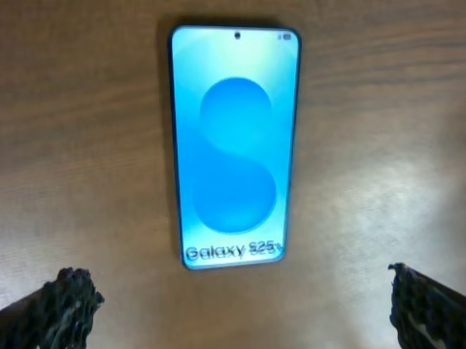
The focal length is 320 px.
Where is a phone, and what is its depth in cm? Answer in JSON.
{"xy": [233, 62], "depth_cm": 17.7}
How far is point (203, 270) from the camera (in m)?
0.232
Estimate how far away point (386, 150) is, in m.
0.227
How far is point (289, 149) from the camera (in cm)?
20.3
